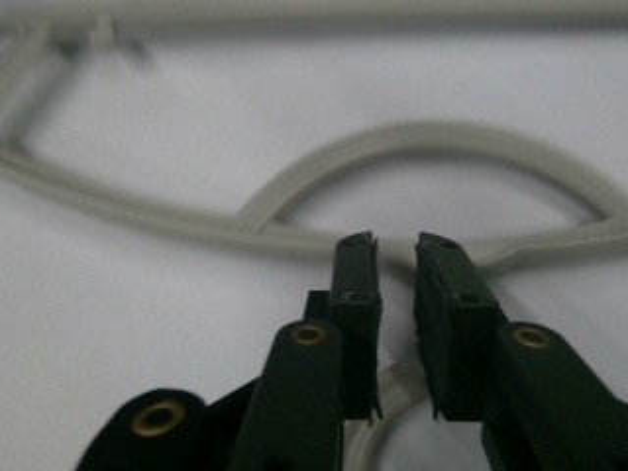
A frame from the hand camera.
### Range to the spot at x=564, y=99?
17 cm

### How far is the spot at x=364, y=73 from where the picture was taken?
19 cm

### please estimate depth for the spot at x=254, y=20
20 cm

### How far away from the viewer does the spot at x=320, y=366 sit?
6 cm

### Is it the spot at x=442, y=154 or the spot at x=471, y=314 that's farther from the camera?
the spot at x=442, y=154

### The spot at x=438, y=83 — depth?
18 cm

### Determine the distance from the spot at x=471, y=314 to the spot at x=254, y=20.
18 cm

### What's the length of the vector from the spot at x=320, y=366 to the spot at x=442, y=154?
13 cm

